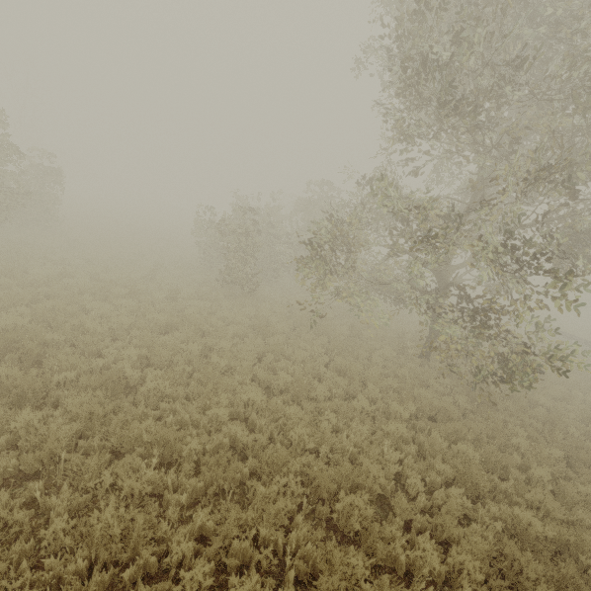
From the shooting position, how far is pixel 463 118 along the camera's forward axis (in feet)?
22.7

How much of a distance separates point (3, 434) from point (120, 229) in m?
23.7

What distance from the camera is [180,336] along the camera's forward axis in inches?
399

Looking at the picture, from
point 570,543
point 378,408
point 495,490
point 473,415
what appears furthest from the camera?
point 473,415

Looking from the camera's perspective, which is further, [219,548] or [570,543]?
[570,543]

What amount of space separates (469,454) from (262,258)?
48.8 feet

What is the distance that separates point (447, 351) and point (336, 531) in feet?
19.6

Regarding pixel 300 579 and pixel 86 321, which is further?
pixel 86 321

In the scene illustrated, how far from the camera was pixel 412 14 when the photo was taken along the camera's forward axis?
7042 mm

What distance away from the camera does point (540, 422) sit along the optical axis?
10.0 m

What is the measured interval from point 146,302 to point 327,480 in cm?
976

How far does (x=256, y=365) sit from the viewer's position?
1003 centimetres

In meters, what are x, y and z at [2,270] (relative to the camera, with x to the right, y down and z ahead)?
(-10.65, -0.93, 11.59)

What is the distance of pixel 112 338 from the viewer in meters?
9.78

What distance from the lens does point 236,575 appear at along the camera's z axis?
446 cm

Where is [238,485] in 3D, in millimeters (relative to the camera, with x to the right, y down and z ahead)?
(-1030, 3454, 5840)

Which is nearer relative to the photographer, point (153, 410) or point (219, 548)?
point (219, 548)

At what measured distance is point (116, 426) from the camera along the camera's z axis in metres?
5.95

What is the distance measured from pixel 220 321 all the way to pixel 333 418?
586 cm

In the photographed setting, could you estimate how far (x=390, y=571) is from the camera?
499 cm

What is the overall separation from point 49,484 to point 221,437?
8.95ft

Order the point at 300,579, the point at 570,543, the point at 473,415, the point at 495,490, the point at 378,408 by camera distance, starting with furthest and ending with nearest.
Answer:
the point at 473,415 > the point at 378,408 > the point at 495,490 > the point at 570,543 > the point at 300,579

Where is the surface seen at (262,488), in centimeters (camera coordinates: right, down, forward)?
(-56, 328, 546)
